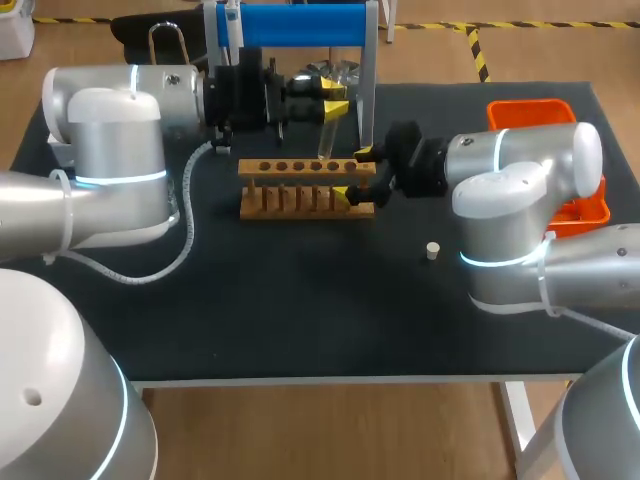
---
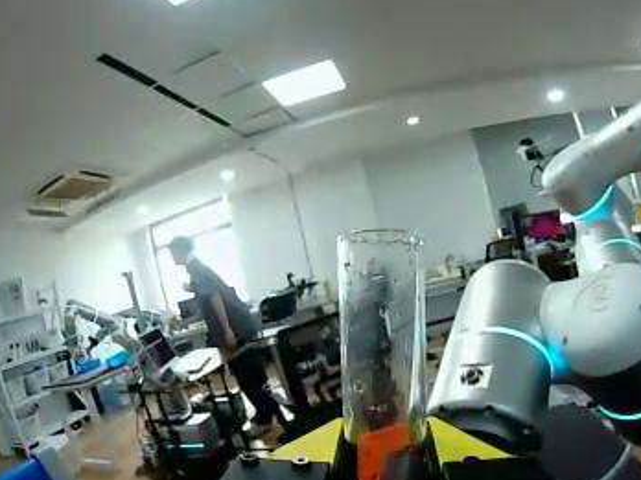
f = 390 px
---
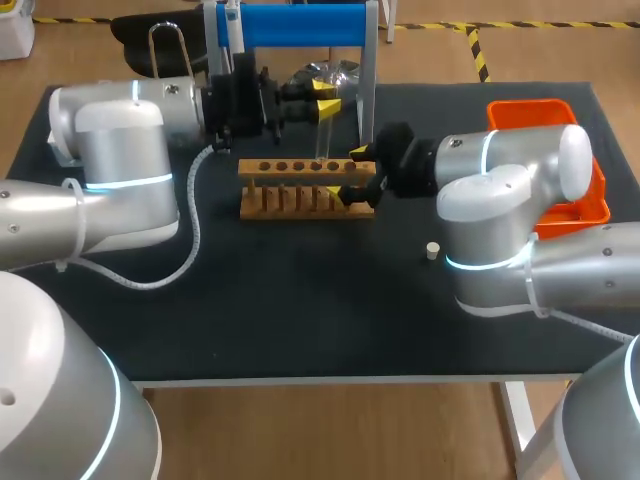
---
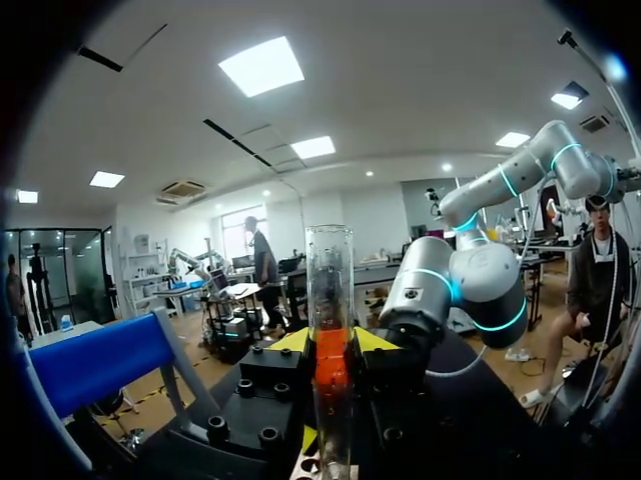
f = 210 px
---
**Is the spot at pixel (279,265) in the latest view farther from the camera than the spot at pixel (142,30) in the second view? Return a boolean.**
True

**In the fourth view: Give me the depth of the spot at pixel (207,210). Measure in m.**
4.83 m.

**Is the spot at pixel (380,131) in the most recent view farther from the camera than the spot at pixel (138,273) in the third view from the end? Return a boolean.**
False

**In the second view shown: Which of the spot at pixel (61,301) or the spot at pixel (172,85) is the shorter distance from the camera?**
The spot at pixel (172,85).

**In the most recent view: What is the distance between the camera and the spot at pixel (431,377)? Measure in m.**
0.39 m.

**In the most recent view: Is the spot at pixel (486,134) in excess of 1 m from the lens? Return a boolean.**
True

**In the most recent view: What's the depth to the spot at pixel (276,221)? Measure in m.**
5.48 m.

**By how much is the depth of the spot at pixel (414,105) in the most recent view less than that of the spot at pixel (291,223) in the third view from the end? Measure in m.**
3.38 m.

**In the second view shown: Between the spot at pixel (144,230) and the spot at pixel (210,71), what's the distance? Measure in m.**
4.08 m.

